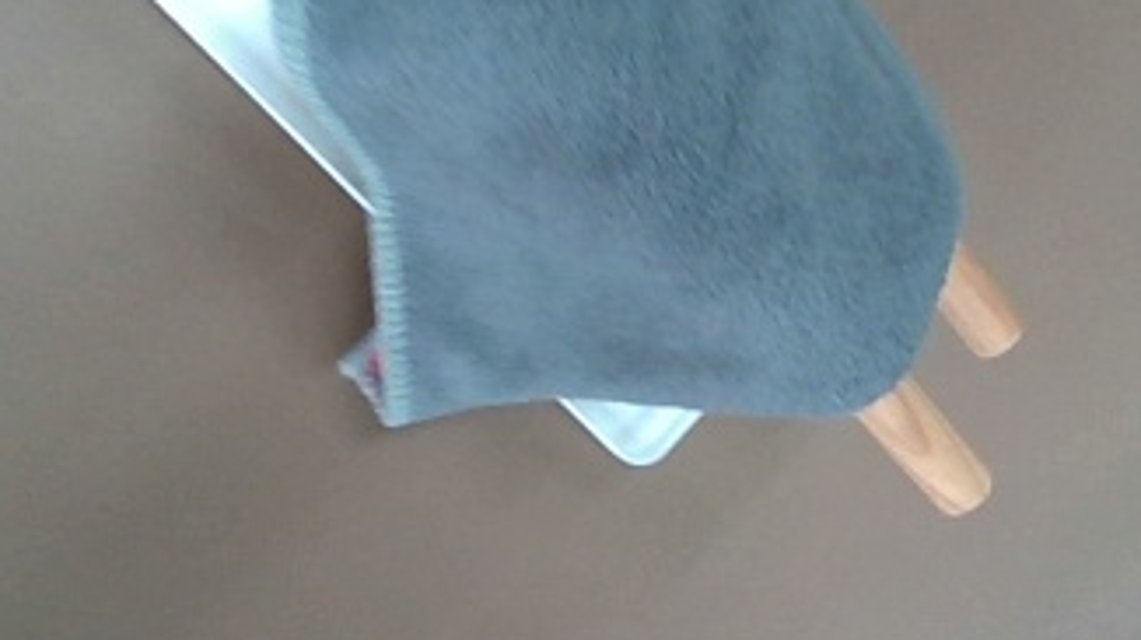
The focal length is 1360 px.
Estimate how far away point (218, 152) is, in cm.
33.6
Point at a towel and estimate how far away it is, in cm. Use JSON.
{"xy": [659, 173], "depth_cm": 24.1}
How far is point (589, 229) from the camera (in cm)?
25.4
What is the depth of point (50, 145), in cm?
31.9
